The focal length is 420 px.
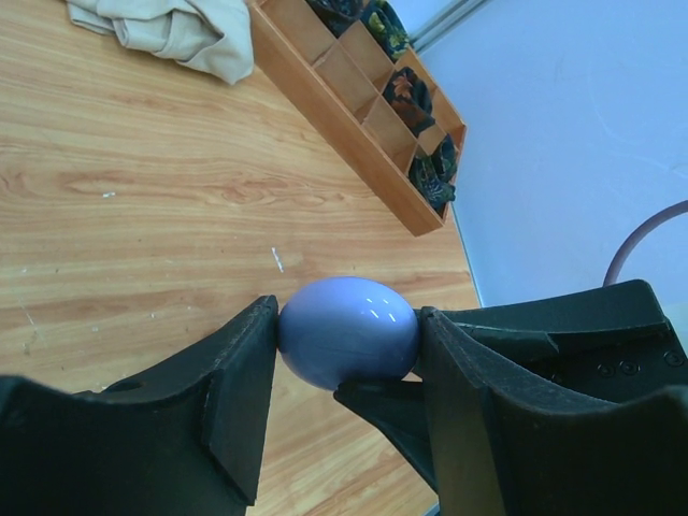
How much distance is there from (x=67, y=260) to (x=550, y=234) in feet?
2.17

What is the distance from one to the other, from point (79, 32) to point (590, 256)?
0.69 m

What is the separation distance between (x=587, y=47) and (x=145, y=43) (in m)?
0.63

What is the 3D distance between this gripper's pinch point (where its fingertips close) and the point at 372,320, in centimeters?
2.4

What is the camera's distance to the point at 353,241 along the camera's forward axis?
0.50m

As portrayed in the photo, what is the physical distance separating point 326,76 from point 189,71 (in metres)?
0.20

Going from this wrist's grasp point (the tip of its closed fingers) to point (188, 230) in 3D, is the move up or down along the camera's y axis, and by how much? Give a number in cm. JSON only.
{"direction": "up", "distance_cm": 4.5}

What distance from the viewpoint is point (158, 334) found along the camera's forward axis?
0.31m

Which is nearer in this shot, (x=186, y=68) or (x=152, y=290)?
(x=152, y=290)

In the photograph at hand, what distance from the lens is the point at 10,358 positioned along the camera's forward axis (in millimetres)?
249

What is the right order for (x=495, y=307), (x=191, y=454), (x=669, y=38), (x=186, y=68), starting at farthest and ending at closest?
(x=669, y=38), (x=186, y=68), (x=495, y=307), (x=191, y=454)

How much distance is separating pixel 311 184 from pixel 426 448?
36.2 centimetres

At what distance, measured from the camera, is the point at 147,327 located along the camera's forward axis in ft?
1.02

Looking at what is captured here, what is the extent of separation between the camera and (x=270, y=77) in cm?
48.0

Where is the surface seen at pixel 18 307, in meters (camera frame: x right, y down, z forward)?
(-0.207, 0.029, 0.259)

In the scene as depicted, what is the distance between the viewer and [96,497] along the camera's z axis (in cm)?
5.1

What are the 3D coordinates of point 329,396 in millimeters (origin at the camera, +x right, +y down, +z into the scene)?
(-21, 131, 411)

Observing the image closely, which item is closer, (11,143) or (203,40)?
(11,143)

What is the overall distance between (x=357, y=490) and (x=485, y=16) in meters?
0.78

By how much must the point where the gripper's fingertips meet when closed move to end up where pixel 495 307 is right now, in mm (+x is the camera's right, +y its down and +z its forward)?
(58, 0, 17)

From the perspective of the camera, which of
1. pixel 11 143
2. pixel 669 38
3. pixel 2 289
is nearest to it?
pixel 2 289

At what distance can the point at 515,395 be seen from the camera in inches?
2.88

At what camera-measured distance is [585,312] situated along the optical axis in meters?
0.16

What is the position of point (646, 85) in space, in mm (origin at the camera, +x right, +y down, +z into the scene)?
(420, -250, 589)

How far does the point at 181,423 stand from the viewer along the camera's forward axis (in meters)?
0.07

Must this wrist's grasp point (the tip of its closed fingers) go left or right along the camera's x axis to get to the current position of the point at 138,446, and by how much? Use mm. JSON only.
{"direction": "left", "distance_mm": 27}

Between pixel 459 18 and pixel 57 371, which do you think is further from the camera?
pixel 459 18
